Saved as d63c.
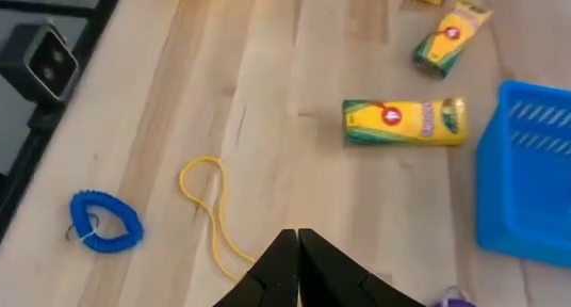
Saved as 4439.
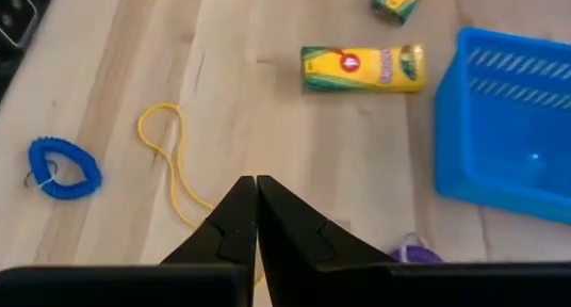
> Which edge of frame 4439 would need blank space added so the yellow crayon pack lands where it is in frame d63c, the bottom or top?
Top
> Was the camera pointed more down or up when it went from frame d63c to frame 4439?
Down
